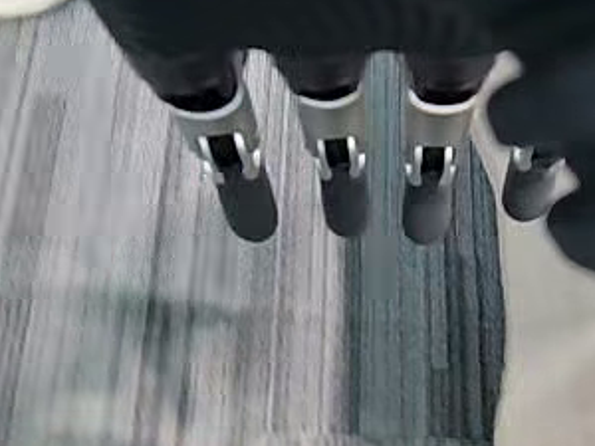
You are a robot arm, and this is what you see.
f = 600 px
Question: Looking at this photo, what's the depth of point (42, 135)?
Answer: 0.620 m

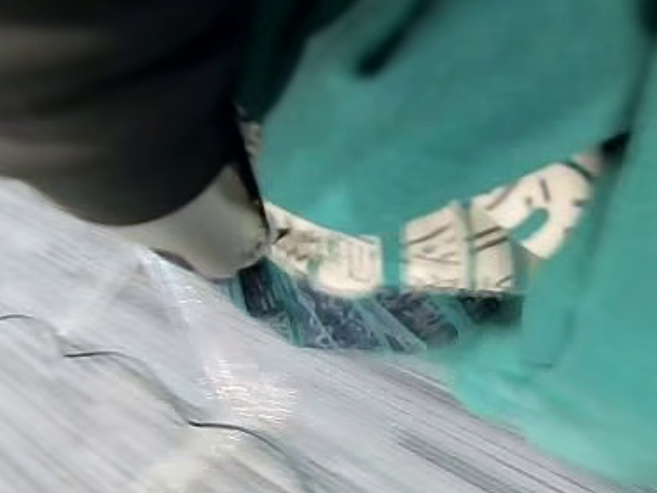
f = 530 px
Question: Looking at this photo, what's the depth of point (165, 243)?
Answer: 0.092 m

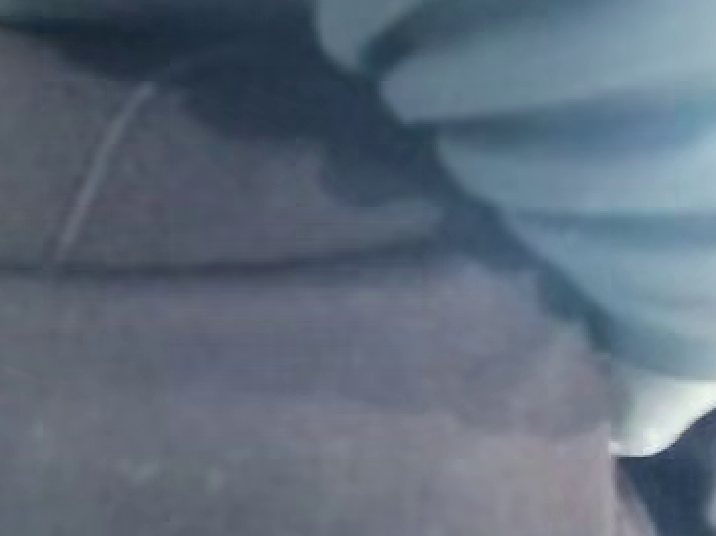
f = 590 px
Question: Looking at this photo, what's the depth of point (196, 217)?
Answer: 0.083 m

